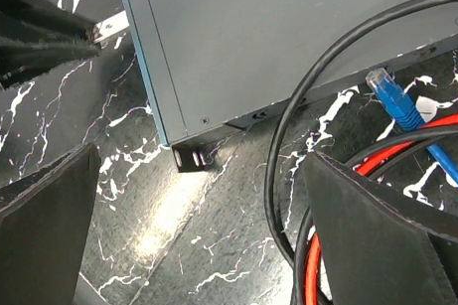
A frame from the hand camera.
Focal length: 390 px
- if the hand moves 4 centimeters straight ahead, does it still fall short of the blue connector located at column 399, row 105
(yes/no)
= yes
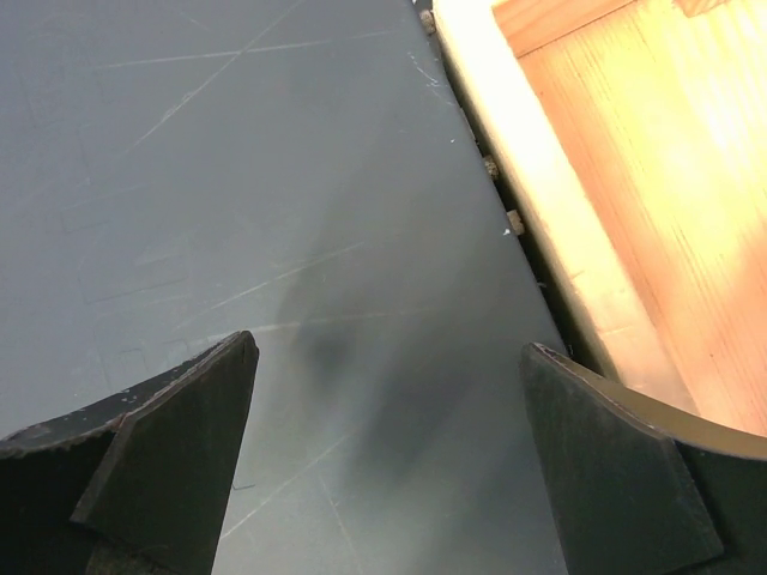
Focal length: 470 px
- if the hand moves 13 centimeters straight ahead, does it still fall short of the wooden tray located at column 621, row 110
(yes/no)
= no
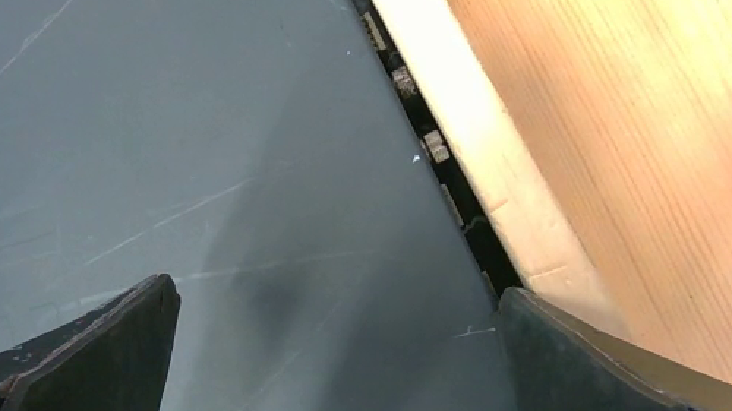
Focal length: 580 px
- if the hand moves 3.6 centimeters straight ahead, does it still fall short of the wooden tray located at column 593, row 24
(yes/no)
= yes
